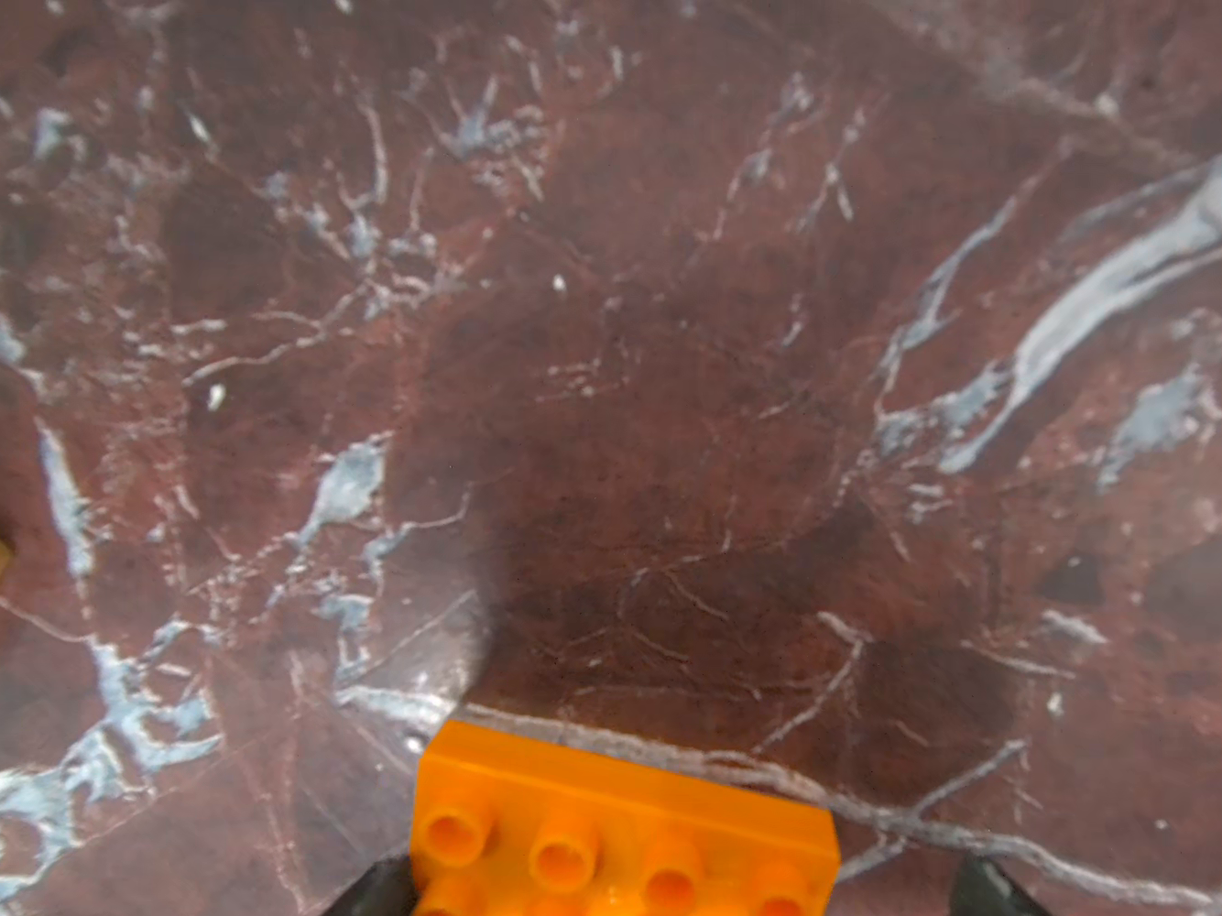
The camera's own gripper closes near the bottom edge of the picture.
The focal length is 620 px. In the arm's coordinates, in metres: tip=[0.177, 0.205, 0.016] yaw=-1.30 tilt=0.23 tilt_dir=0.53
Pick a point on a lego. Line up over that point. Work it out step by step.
Lego: pixel (653, 879)
Going straight down, the gripper lands at: (683, 888)
Gap right in the picture ~ -0.004 m
Gap up in the picture ~ 0.004 m
Picture right, in the arm's axes = (cos(yaw), sin(yaw)) = (cos(-1.30), sin(-1.30)) = (0.267, -0.964)
Picture up, in the arm's axes = (-sin(yaw), cos(yaw)) = (0.964, 0.267)
Move = gap right * picture right + gap up * picture up = -0.004 * (0.267, -0.964) + 0.004 * (0.964, 0.267) = (0.003, 0.005) m
New position = tip + move = (0.177, 0.205) + (0.003, 0.005) = (0.180, 0.210) m
Distance to move = sqrt(0.003**2 + 0.005**2) = 0.006 m
Lined up to begin with (within 0.02 m)? 0.006 < 0.02, so yes
